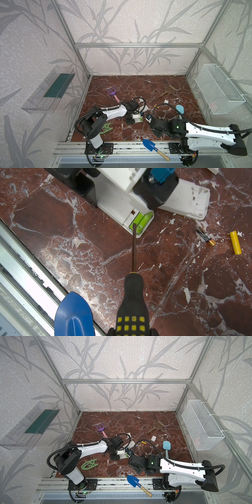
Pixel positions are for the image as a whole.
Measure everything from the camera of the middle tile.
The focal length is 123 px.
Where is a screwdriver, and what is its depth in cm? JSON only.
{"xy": [132, 319], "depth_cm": 7.4}
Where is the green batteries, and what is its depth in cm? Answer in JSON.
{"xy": [141, 221], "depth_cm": 20.9}
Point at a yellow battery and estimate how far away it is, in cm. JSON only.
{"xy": [235, 244], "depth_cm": 23.5}
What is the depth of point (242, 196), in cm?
24.8
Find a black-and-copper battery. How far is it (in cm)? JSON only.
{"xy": [206, 238], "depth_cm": 23.1}
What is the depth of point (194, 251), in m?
0.235
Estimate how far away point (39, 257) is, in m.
0.208
